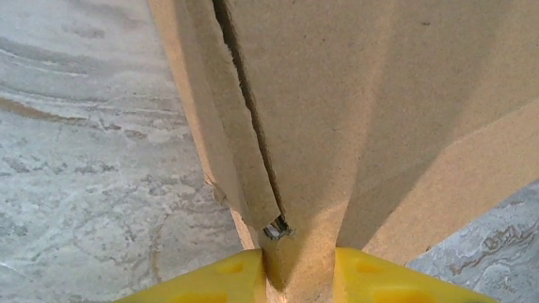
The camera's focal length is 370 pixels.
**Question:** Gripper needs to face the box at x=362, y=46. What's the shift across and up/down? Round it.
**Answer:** Right by 0.01 meters / up by 0.05 meters.

